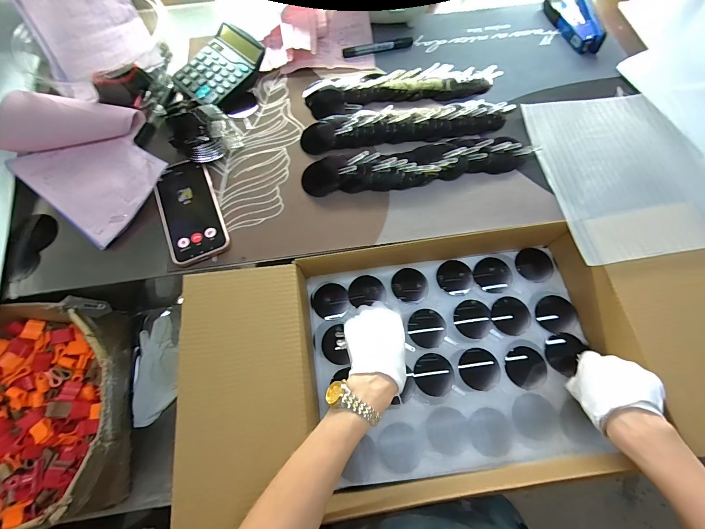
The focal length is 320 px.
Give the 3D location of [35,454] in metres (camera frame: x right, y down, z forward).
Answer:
(-0.428, 0.256, 0.431)

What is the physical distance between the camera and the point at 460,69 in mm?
559

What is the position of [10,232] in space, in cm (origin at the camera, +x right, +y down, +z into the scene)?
(-49.4, -4.6, 46.1)

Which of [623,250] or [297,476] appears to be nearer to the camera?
[297,476]

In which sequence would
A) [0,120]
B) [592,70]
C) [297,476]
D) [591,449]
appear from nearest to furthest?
[297,476], [591,449], [0,120], [592,70]

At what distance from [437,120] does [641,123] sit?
32.7 cm

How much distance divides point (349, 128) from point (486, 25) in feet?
1.260

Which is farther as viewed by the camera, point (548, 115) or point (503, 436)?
point (548, 115)

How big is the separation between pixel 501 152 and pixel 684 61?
1.459 feet

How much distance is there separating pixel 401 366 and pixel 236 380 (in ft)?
0.653

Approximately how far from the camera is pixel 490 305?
19.52 inches

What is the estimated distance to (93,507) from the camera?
1.332 feet

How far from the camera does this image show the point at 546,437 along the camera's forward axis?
42.5cm

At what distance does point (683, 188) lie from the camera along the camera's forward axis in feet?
1.499

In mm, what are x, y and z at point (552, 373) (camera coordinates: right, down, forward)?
(287, 157, 458)

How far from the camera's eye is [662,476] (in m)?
0.298

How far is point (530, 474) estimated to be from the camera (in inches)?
14.98

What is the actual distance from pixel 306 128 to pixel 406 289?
1.111 ft

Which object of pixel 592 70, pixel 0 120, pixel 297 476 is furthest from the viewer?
pixel 592 70

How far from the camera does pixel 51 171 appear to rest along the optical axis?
1.628ft

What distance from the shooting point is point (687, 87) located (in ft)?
1.865

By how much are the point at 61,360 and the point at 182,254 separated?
0.843ft
